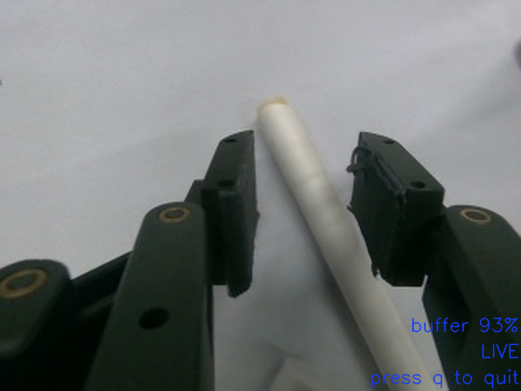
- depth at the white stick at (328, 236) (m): 0.109
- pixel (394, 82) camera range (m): 0.124
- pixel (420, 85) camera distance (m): 0.124
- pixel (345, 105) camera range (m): 0.122
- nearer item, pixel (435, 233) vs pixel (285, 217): pixel (435, 233)
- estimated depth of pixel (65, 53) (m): 0.122
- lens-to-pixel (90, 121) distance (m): 0.119
